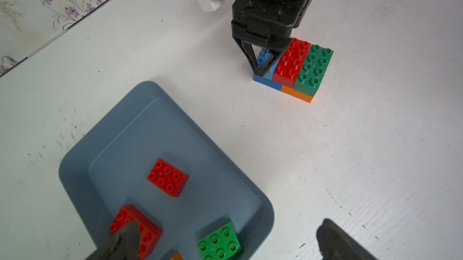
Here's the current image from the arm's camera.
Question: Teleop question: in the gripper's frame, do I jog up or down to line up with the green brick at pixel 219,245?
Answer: It's down.

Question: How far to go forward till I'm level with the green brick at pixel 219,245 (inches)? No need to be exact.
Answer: About 3 inches, forward only.

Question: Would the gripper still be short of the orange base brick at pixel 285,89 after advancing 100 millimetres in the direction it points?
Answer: yep

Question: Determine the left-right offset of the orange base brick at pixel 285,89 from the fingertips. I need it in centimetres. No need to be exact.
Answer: Something like 8 centimetres right.

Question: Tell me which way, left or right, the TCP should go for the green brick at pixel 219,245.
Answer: Left, I think.

